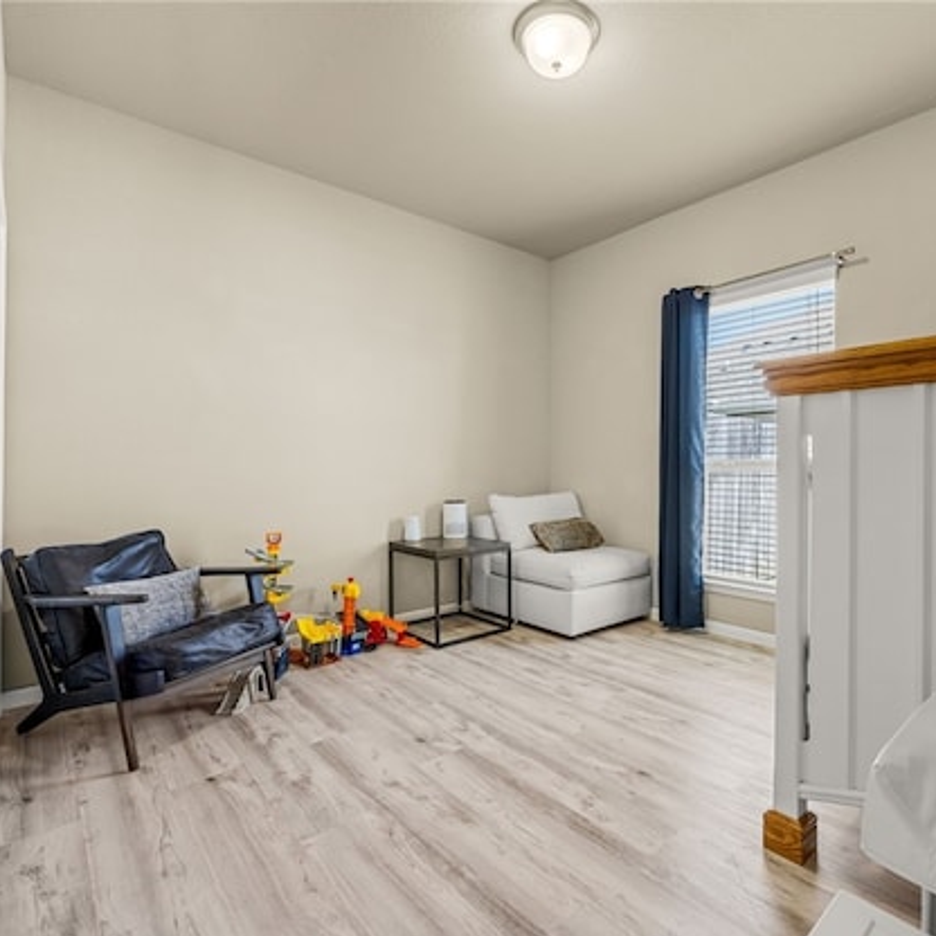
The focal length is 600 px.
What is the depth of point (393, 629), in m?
3.482
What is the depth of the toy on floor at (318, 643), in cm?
312.3
